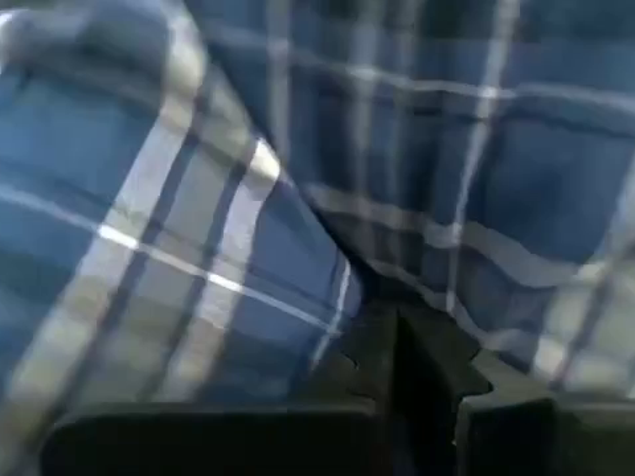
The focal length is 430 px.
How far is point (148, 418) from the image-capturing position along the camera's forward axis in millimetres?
36

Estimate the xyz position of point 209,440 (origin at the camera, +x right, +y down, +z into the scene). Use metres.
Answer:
(-0.009, 0.017, 0.036)

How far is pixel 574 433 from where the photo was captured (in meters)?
0.03

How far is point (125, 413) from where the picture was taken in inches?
1.44

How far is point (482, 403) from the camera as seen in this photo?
0.179 ft

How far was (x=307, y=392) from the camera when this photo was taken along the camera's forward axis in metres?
0.06

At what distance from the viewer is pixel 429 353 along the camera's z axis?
7.1 cm

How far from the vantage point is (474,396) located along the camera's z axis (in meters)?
0.06

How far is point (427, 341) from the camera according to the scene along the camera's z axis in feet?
0.25

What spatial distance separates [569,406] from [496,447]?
0.051 feet

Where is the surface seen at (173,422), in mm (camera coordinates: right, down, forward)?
(-12, 15, 36)

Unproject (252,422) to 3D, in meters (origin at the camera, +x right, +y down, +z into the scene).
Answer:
(-0.005, 0.015, 0.035)

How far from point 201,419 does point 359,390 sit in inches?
1.18

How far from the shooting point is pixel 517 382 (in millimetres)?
61

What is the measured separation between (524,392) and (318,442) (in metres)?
0.04
